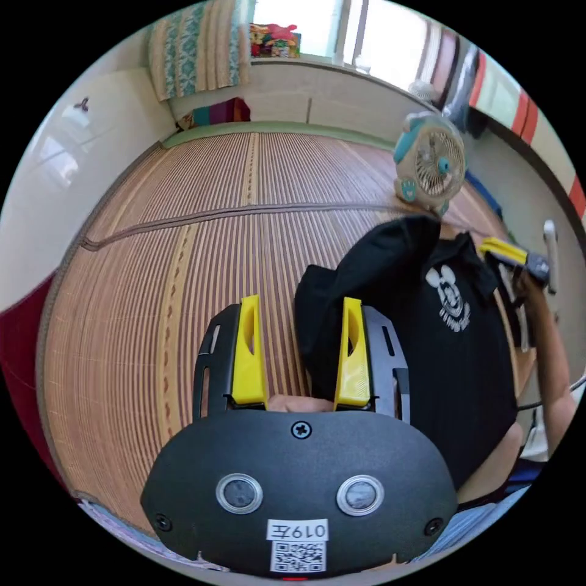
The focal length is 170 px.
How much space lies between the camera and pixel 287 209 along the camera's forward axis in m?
0.32

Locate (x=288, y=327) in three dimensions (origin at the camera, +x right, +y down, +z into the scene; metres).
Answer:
(-0.010, 0.038, 0.220)

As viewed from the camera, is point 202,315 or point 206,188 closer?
point 202,315

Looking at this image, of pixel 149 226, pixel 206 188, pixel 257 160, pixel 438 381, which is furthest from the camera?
pixel 257 160

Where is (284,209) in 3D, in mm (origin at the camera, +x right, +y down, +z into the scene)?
(-24, -179, 318)

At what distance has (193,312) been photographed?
0.21m

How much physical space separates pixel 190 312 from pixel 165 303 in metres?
0.05

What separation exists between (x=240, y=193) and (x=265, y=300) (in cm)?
27.2

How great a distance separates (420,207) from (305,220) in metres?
0.40

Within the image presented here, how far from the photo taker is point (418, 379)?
0.634 feet

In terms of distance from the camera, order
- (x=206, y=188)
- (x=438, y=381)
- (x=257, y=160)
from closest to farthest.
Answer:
(x=438, y=381), (x=206, y=188), (x=257, y=160)

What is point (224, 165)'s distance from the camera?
0.39m

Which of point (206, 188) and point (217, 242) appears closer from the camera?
point (217, 242)

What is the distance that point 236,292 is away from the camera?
0.768 feet

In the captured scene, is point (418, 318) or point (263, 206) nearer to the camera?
point (418, 318)

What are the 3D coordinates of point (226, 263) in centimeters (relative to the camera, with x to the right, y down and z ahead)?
(-10.9, -5.5, 25.3)

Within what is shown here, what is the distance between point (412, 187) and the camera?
0.34 metres

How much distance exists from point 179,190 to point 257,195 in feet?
0.74

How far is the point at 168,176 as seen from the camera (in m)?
0.36

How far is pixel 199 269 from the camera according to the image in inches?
9.63

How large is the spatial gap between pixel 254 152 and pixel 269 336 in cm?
58.8

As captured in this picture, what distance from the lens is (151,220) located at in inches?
11.11

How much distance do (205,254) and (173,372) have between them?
18.7cm
